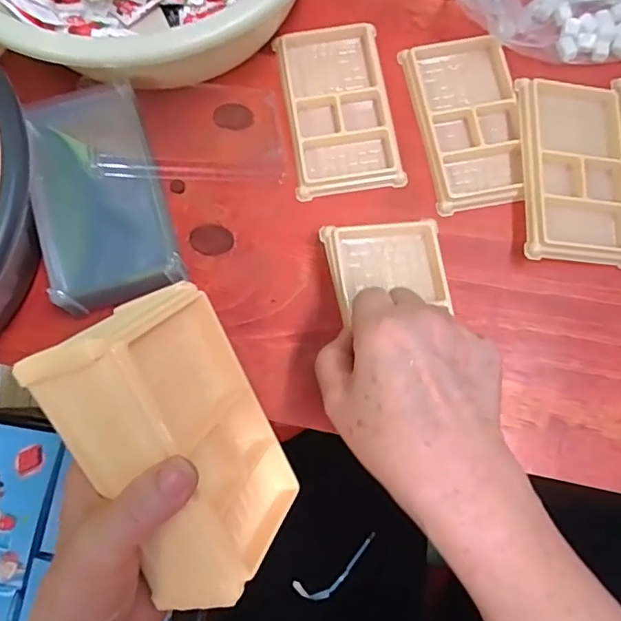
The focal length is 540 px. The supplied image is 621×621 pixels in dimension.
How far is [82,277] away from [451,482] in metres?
0.345

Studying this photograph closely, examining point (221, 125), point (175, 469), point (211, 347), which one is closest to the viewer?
point (175, 469)

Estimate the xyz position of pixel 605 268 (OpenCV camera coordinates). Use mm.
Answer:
(208, -30, 383)

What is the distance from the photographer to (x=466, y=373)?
0.880ft

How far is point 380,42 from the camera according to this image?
0.433 m

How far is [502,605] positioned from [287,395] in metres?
0.178

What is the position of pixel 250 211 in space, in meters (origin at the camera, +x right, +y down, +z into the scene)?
(-0.044, -0.073, 0.400)

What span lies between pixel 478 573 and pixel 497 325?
0.602 feet

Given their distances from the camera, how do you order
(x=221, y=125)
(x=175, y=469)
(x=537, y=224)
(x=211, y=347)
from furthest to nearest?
(x=221, y=125), (x=537, y=224), (x=211, y=347), (x=175, y=469)

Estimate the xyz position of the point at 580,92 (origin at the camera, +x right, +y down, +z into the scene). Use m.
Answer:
(0.204, -0.165, 0.410)

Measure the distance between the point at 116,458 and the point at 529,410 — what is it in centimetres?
26.2

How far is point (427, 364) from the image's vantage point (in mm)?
262

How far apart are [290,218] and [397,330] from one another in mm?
160

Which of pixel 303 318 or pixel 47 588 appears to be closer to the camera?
pixel 47 588

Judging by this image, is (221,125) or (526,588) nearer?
(526,588)

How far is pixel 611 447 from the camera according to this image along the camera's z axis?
0.357m

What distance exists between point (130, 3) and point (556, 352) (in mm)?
415

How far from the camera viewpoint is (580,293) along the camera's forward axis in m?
0.376

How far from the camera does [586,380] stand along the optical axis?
367 millimetres

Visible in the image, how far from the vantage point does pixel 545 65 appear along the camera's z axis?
420 millimetres

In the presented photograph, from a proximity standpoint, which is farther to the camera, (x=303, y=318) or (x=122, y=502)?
(x=303, y=318)

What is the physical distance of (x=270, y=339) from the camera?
37.8cm

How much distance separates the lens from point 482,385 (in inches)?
10.57
